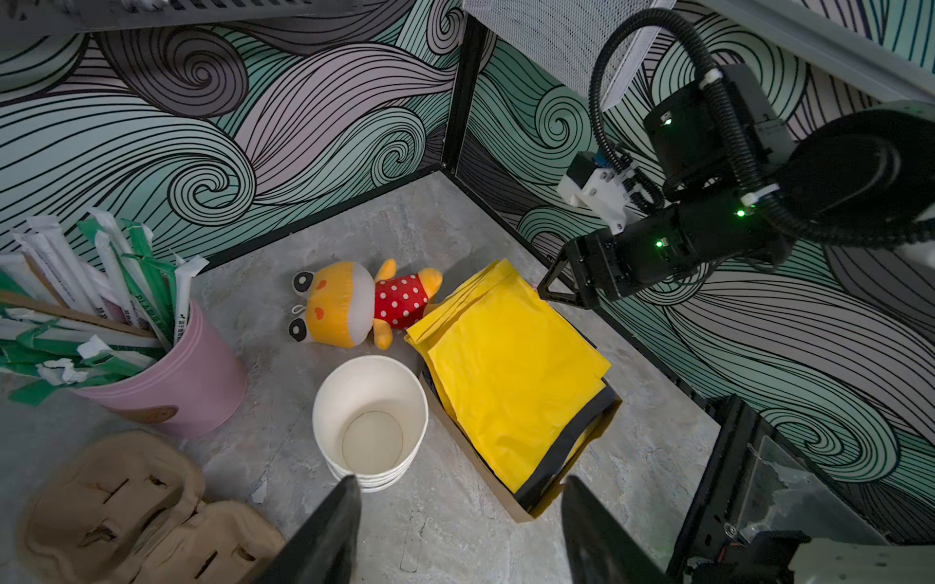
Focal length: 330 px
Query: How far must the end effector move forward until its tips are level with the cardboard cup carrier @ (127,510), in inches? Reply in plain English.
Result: The gripper's remaining advance to be level with the cardboard cup carrier @ (127,510) is 5.4 in.
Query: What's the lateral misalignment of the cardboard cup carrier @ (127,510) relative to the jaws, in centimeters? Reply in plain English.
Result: Centering the tool tip on the cardboard cup carrier @ (127,510) calls for a sideways translation of 31.7 cm to the left.
